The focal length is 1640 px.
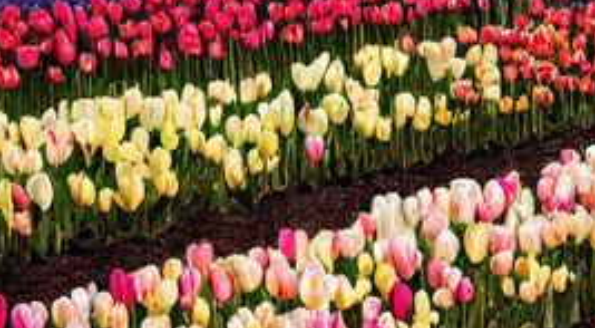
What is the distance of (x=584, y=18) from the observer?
35.6ft

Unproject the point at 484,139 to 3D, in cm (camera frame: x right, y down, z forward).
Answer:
(112, -15, 977)

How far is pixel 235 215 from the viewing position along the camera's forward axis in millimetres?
8129

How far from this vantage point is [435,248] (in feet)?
17.6

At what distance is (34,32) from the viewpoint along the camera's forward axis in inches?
454

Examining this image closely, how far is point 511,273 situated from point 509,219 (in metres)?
0.24

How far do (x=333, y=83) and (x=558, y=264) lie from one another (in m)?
2.81

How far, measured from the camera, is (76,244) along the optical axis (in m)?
7.52

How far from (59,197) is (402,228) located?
7.40ft

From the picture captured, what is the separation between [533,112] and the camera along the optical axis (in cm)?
1006

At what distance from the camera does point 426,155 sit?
9.36 meters

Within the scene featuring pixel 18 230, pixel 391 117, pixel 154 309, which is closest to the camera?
pixel 154 309

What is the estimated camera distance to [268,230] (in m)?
7.90

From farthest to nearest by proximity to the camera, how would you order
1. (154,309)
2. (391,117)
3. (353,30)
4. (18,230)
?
(353,30) → (391,117) → (18,230) → (154,309)

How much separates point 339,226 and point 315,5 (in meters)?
3.14

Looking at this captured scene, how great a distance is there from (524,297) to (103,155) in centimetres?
263

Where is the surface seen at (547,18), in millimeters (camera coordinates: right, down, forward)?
(1708, -991, 11193)

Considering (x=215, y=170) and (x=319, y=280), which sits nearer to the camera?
(x=319, y=280)

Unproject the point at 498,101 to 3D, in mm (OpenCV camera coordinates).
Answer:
(1199, -373, 9796)

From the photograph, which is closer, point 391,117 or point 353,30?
point 391,117

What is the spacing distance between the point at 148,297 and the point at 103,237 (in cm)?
288

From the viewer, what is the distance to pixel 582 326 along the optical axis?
6.26 metres
